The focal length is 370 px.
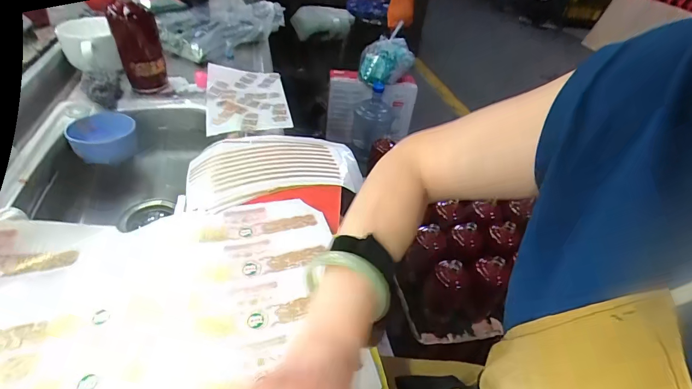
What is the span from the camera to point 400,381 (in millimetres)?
410

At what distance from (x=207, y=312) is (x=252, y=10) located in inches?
39.11

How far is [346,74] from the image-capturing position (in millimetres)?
1962

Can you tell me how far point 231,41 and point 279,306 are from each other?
0.849 meters

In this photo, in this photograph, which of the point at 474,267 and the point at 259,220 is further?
the point at 474,267

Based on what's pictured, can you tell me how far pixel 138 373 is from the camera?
34.2 cm

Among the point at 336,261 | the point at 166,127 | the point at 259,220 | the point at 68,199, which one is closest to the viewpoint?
the point at 336,261

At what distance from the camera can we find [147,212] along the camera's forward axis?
0.652 meters

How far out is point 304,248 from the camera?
1.522 feet

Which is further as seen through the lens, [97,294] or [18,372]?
[97,294]

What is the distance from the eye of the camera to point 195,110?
2.457 ft

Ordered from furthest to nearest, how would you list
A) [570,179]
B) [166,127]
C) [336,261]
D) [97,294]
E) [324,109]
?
[324,109] → [166,127] → [97,294] → [336,261] → [570,179]

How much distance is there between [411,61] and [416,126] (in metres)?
0.410

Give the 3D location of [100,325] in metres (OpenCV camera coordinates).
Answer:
(-0.248, 0.133, 0.369)

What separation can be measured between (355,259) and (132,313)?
0.254 m

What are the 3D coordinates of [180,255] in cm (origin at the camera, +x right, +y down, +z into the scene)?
(-20.0, 7.4, 44.0)

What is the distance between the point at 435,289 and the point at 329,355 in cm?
59.8

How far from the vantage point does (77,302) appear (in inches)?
15.19

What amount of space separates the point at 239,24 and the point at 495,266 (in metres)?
0.908

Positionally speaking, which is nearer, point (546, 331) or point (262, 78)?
point (546, 331)

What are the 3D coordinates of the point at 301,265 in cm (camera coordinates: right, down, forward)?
(-5.3, 8.5, 44.2)

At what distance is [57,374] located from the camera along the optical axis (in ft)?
1.099

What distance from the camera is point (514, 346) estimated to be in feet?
0.862
